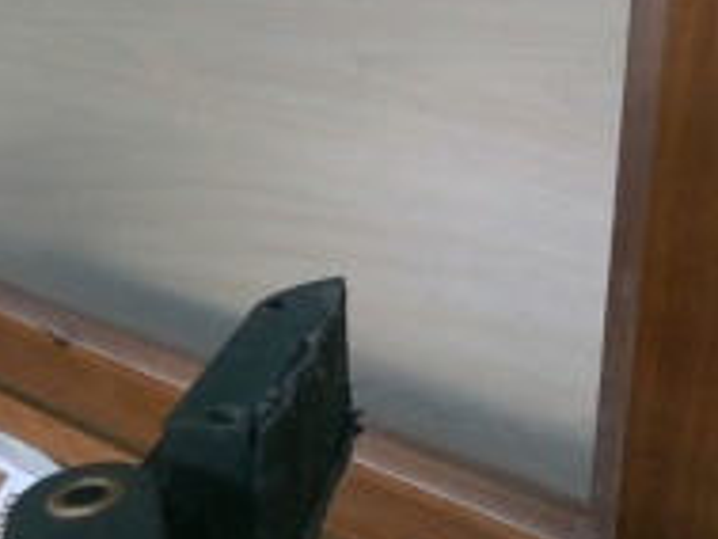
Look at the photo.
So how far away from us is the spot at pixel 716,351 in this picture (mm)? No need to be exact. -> 80
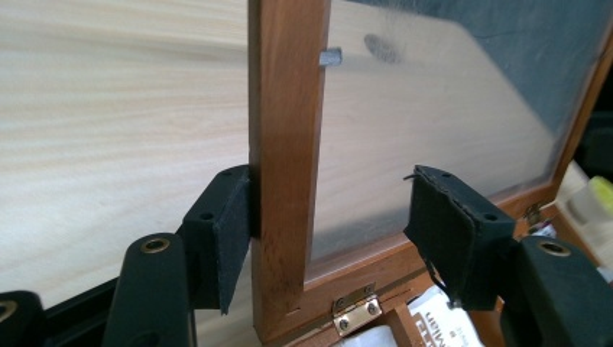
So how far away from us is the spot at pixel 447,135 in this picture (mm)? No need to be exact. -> 146
